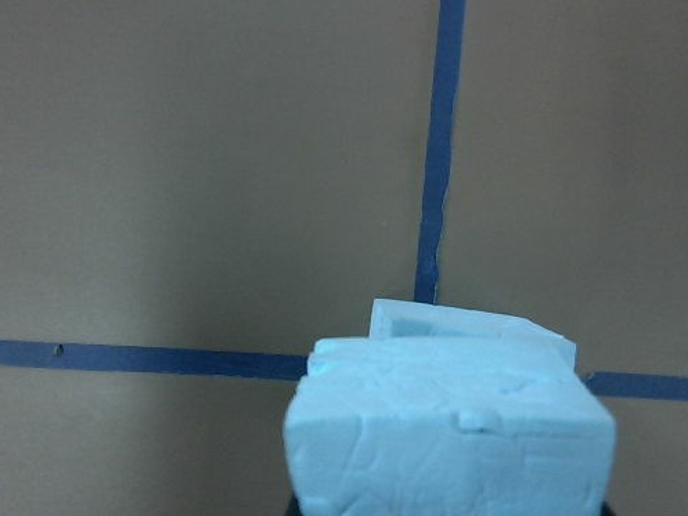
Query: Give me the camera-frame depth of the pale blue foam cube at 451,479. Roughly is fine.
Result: 12 cm.
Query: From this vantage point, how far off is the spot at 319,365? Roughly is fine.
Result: 14 cm.
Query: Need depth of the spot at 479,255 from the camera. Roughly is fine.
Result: 25 cm.
